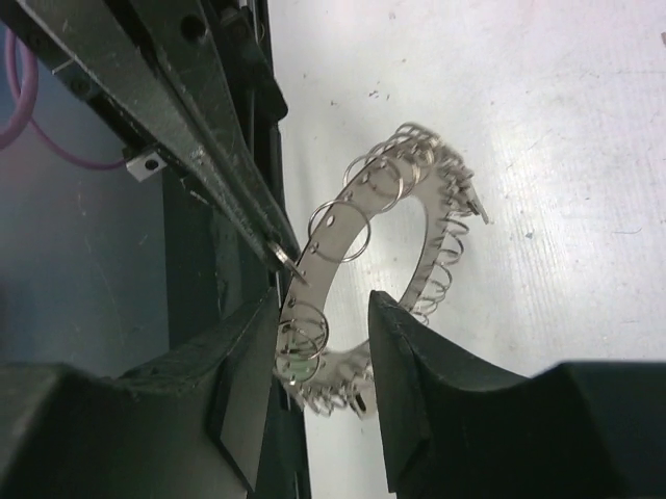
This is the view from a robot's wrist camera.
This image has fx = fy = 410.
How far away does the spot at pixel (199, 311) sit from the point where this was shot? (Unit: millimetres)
447 mm
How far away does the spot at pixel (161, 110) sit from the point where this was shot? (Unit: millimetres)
130 mm
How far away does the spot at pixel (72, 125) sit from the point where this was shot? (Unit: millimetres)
565 mm
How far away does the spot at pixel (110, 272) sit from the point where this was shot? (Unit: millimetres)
504 mm
